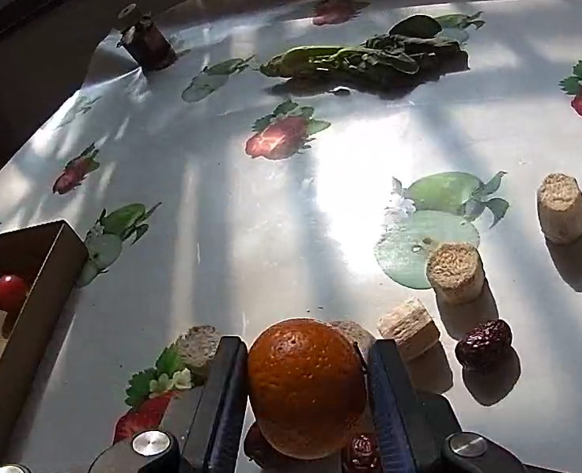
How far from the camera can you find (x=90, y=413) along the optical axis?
26.6 cm

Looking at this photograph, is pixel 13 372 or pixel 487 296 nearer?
pixel 487 296

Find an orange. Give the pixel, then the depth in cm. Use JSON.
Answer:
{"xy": [305, 386], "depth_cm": 10.4}

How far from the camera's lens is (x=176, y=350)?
0.905 feet

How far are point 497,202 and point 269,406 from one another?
0.210 m

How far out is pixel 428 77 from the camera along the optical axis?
0.379m

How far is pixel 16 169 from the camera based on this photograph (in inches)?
22.13

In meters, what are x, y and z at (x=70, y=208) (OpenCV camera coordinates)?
(-0.222, -0.027, 0.453)

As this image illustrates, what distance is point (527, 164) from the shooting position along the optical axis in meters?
0.274

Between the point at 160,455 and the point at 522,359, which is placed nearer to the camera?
the point at 160,455

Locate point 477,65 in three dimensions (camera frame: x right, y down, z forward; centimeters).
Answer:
(15.5, -14.2, 36.6)

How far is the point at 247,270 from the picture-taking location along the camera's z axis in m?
0.300

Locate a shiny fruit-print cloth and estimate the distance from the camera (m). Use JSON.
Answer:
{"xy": [547, 152], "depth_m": 0.274}

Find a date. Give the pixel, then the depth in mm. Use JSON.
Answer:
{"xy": [483, 345], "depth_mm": 194}

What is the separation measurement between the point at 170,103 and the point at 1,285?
285 millimetres

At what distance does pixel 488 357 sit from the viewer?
0.193 m

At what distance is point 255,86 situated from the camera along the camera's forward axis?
481 mm

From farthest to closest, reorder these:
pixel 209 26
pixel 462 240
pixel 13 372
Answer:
pixel 209 26
pixel 13 372
pixel 462 240

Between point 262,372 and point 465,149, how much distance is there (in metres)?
0.246
